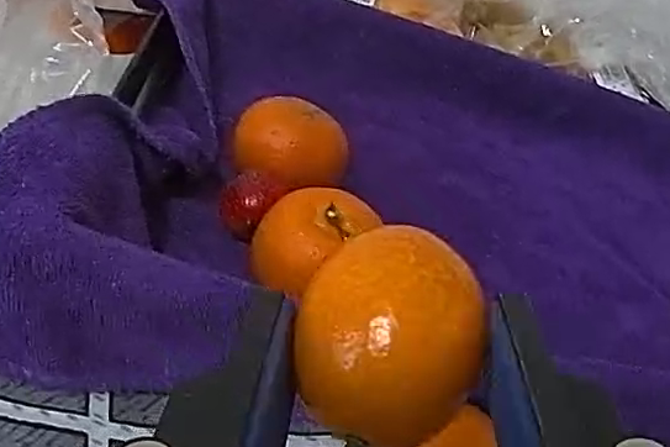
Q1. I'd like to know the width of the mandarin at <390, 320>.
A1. around 1.1 in

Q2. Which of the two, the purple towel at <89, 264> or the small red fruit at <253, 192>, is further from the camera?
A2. the small red fruit

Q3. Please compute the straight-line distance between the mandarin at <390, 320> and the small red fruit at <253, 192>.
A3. around 5.6 in

